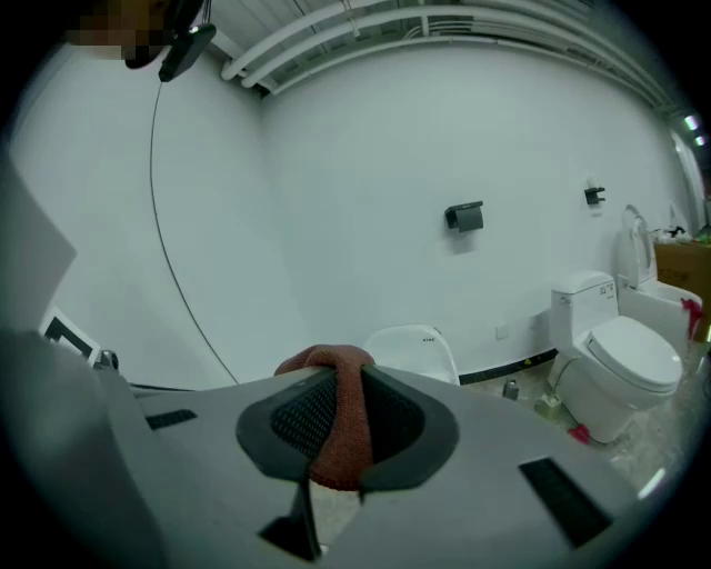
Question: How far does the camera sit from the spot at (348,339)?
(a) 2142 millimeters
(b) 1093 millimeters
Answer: b

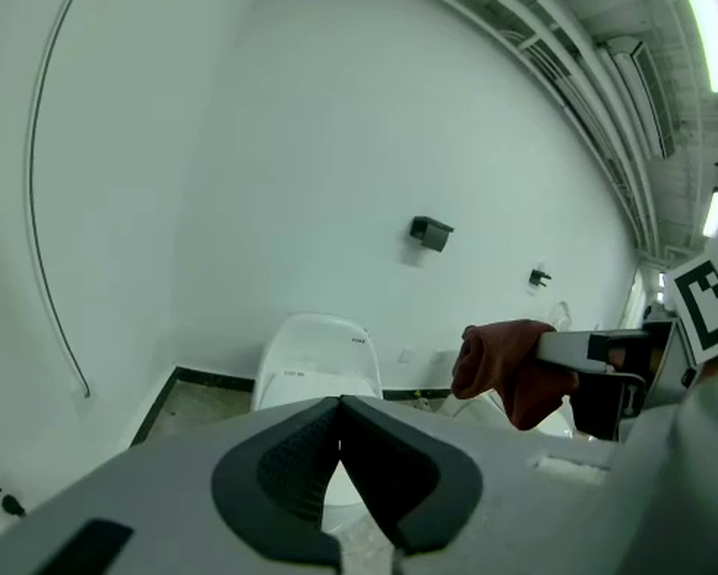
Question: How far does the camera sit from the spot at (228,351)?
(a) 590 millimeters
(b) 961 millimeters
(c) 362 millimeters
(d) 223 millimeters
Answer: b

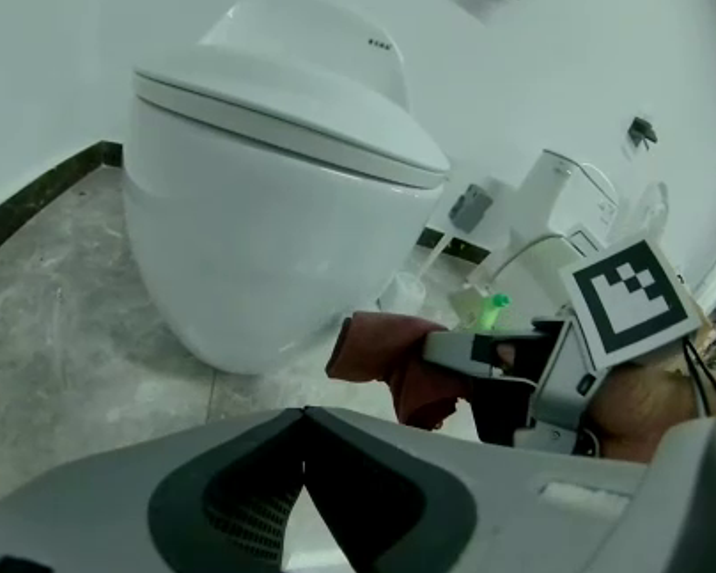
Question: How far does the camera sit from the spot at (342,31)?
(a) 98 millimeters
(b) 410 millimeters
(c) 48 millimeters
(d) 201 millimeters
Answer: b

